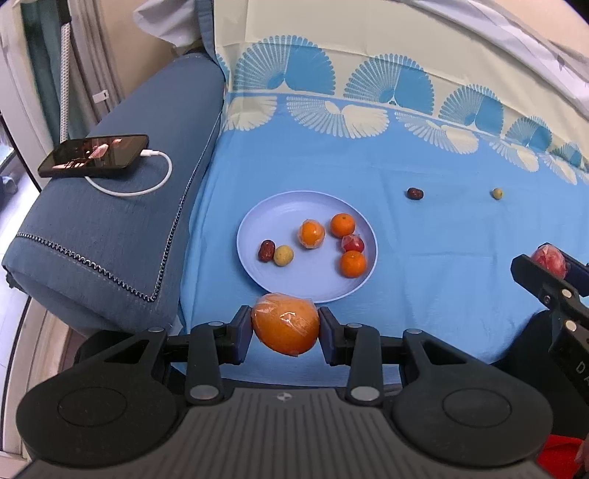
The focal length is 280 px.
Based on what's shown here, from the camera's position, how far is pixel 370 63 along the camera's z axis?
1.920 ft

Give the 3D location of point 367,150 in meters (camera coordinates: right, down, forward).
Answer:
(0.183, -0.215, 0.569)

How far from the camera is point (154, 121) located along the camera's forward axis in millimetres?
363

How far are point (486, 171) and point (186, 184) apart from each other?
70.2cm

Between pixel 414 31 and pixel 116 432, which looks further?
pixel 414 31

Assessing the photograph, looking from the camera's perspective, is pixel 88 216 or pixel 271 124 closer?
pixel 88 216

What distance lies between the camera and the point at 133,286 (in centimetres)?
25.8

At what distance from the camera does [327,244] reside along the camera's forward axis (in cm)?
40.3

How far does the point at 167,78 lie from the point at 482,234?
2.380 ft

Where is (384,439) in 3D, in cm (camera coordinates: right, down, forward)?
(2.0, 4.0, 4.3)

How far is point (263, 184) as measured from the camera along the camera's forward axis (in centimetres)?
49.0

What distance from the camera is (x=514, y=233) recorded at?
1.416ft

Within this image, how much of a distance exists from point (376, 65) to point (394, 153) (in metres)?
0.273

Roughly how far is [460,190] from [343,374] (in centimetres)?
46.2

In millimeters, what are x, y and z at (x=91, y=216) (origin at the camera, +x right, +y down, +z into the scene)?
(-210, -32, 238)

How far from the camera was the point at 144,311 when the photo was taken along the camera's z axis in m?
0.262

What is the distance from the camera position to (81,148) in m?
0.278

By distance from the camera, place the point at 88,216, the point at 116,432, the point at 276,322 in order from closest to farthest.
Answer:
the point at 116,432 → the point at 276,322 → the point at 88,216

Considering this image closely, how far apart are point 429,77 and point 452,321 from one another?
665 mm

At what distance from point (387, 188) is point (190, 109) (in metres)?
0.401

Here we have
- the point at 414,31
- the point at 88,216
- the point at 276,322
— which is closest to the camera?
the point at 276,322

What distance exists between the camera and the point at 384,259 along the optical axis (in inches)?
15.55

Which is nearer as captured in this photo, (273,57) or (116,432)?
(116,432)
